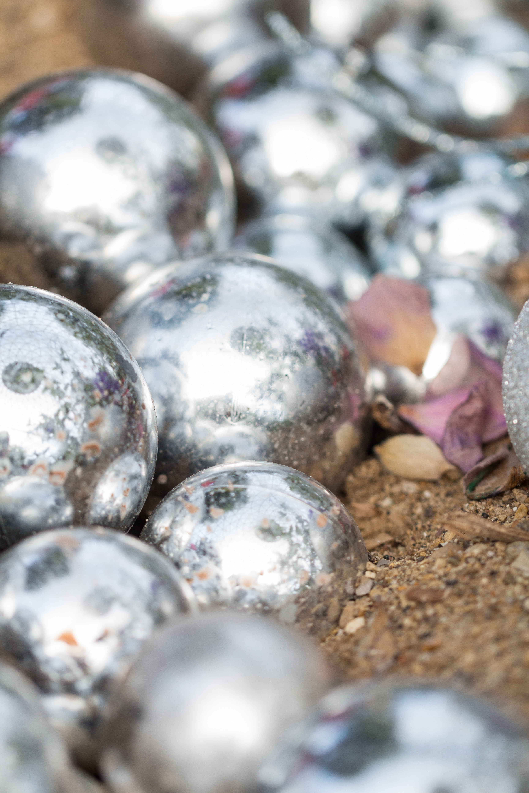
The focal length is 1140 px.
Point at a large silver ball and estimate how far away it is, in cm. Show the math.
Location: (244, 369)
Edge pixels: (132, 288), (361, 452)
Size in the image = sqrt((361 - 132)^2 + (452 - 288)^2) = 282 px
Physical size ≈ 6.1 cm
Distance = focal length * physical size / size in the image = 1140 * 6.1 / 282 = 24.7 cm
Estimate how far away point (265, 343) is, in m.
0.245
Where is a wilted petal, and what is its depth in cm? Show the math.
Location: (394, 322)
Edge pixels: (374, 278), (419, 373)
Size in the image = sqrt((419 - 374)^2 + (373 - 278)^2) = 105 px
Physical size ≈ 2.7 cm
Distance = focal length * physical size / size in the image = 1140 * 2.7 / 105 = 29.3 cm
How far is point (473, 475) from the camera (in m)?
0.252
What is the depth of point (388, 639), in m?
0.208
